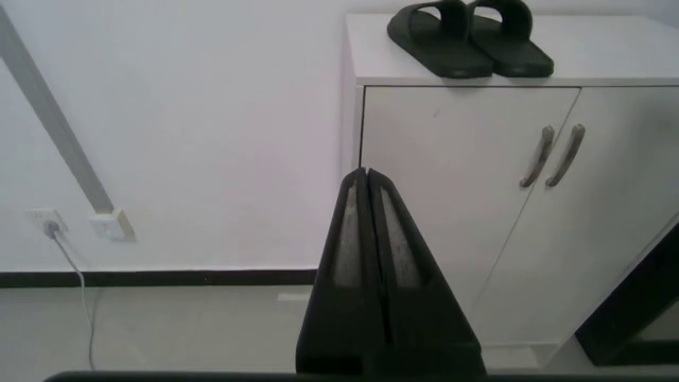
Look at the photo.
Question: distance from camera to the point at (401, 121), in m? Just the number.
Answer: 0.361

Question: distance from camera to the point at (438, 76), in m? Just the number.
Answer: 0.335

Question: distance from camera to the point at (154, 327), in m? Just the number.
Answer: 0.842

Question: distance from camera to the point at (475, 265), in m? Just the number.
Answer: 0.533

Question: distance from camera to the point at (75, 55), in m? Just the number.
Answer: 0.555

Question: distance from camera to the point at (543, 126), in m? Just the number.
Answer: 0.378

